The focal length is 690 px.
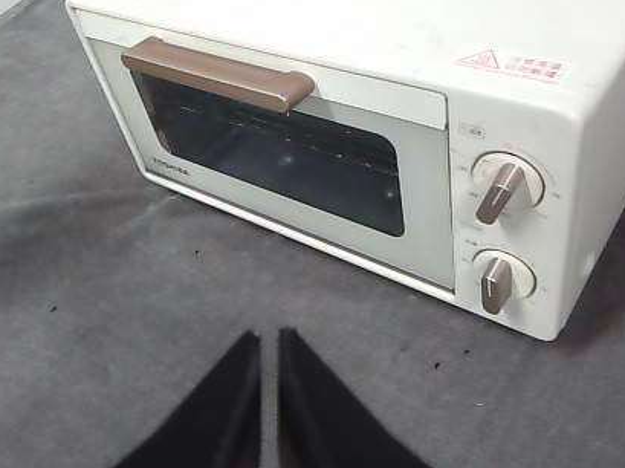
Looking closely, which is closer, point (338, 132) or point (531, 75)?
point (531, 75)

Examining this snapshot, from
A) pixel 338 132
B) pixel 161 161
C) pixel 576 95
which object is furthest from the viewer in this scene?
pixel 161 161

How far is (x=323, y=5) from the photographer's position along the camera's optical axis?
0.406 metres

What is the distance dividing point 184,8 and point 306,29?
9.3 cm

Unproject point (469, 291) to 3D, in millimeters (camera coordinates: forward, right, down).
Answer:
(441, 97, 35)

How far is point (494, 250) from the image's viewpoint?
401 mm

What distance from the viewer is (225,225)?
0.578 meters

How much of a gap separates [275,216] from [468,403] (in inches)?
7.50

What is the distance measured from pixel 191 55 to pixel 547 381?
299mm

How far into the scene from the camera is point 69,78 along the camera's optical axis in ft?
2.539

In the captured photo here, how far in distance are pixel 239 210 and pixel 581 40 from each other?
0.297 m

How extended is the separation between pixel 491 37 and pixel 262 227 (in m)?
0.270

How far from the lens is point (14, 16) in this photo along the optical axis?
90.6cm

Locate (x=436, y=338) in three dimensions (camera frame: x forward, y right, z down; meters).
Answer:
(0.479, 0.083, 0.070)

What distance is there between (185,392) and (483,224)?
232 mm

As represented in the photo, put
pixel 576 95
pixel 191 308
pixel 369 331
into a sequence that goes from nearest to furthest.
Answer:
pixel 576 95 → pixel 369 331 → pixel 191 308

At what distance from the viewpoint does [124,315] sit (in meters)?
0.529

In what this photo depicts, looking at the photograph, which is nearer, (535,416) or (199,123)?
(535,416)

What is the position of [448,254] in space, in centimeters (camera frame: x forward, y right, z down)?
(43.2, 8.3, 1.2)

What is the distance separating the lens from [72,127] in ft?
2.322

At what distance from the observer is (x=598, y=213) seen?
40.8cm

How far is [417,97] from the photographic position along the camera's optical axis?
35.1cm

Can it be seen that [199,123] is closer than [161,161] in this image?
Yes
